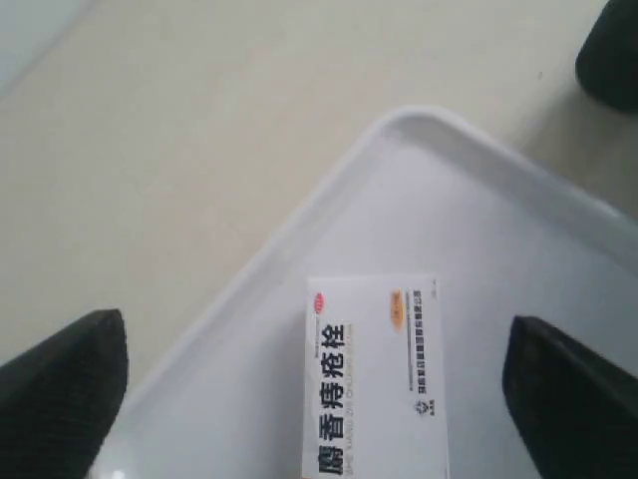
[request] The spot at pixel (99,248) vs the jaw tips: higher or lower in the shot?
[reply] The spot at pixel (99,248) is higher in the shot.
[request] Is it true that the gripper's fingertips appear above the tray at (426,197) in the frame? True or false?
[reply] False.
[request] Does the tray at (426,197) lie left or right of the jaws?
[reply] The answer is right.
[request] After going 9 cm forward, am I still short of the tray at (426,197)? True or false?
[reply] True.
